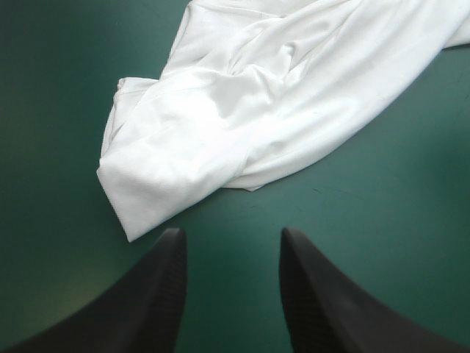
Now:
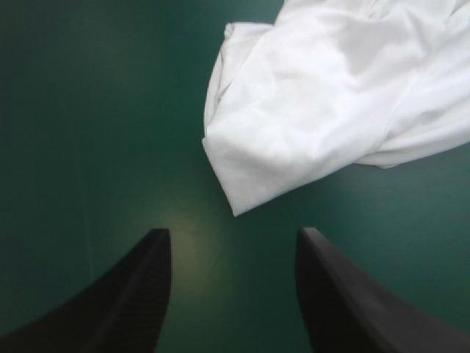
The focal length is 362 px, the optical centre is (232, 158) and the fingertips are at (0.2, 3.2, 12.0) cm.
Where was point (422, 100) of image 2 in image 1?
[271, 134]
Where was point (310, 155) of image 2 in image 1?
[190, 179]
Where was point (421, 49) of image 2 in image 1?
[269, 97]
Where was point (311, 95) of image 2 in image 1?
[189, 132]
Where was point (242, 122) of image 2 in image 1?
[133, 154]
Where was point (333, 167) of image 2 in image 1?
[209, 189]
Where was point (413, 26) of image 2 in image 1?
[261, 81]
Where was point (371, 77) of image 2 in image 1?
[235, 119]
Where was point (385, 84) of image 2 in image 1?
[246, 124]
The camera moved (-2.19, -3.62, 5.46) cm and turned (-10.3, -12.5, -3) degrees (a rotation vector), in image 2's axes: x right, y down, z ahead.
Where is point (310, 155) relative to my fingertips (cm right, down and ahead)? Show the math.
Same point in image 1: (190, 179)
Lens distortion: small
Without the rotation = (190, 179) rotated by (10.3, 12.5, 3) degrees = (270, 113)
Parallax in y = 113 − 155 = -42 px
Pixels from centre = 113 − 158 = -45 px
Depth = (focal length × move down − pixels from centre × move ahead) / parallax = (362 × (-3.62) − (-45) × 5.46) / (-42) = (-1310.44 − (-245.7)) / (-42) = -1064.74 / (-42) = 25.4 cm
Right of the camera = (x − centre x) × depth / focal length = (310 − 232) × 25.4 / 362 = 5.5 cm
Down from the camera = (y − centre y) × depth / focal length = (155 − 158) × 25.4 / 362 = -0.2 cm
Offset = (right, down, depth) − fingertips = (5.5, -0.2, 25.4) − (0.2, 3.2, 12.0) = (5.3, -3.4, 13.4) cm
If I closed now, would that point be between the fingertips? no
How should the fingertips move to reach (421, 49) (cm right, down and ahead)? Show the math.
Same point in image 1: (269, 97)
Lens distortion: small
Without the rotation = (269, 97) rotated by (10.3, 12.5, 3) degrees = (362, 26)
Parallax in x = 362 − 421 = -59 px
Pixels from centre = 362 − 232 = 130 px
Depth = (focal length × move right − pixels from centre × move ahead) / parallax = (362 × (-2.19) − 130 × 5.46) / (-59) = (-792.78 − 709.8) / (-59) = -1502.58 / (-59) = 25.5 cm
Right of the camera ≈ 13.2 cm
Down from the camera ≈ -7.5 cm
Offset = (right, down, depth) − fingertips = (13.2, -7.5, 25.5) − (0.2, 3.2, 12.0) = (13.0, -10.7, 13.5) cm
If I closed now, would that point be between the fingertips? no
